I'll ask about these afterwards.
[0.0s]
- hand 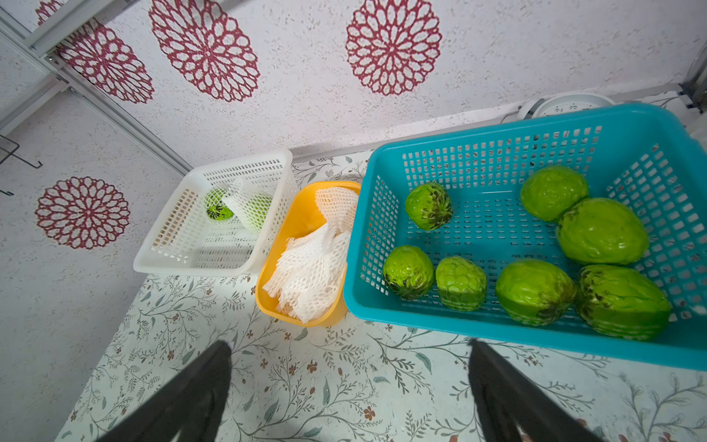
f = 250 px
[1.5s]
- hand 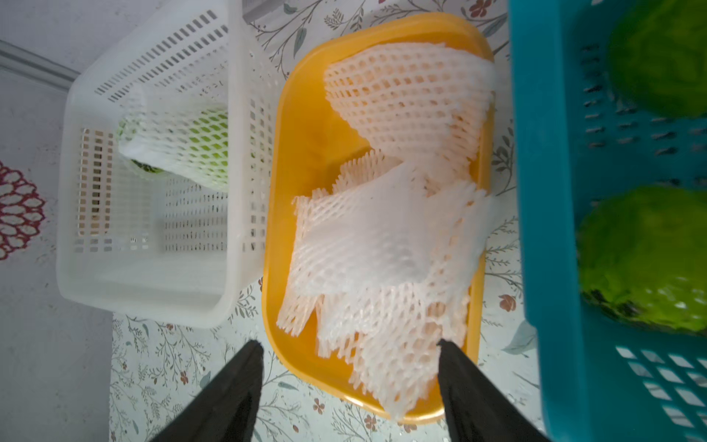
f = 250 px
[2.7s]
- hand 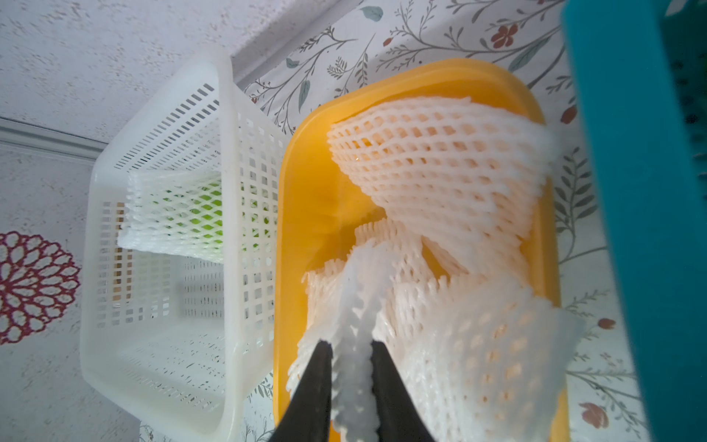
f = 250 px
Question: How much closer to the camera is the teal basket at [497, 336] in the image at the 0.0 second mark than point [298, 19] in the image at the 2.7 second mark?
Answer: 4.2in.

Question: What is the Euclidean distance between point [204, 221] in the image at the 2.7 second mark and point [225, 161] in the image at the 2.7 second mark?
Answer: Approximately 3.0in.

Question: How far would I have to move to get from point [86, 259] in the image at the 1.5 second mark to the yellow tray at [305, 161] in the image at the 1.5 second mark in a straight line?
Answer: Approximately 13.8in.

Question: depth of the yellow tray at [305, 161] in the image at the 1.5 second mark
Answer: Approximately 9.3in.

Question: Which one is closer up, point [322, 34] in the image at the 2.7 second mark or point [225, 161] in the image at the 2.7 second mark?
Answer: Point [225, 161] in the image at the 2.7 second mark.

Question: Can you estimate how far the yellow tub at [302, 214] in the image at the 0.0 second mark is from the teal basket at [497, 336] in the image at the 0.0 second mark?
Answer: Approximately 15.5in.

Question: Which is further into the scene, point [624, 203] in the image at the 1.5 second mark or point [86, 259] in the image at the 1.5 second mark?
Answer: Point [86, 259] in the image at the 1.5 second mark.

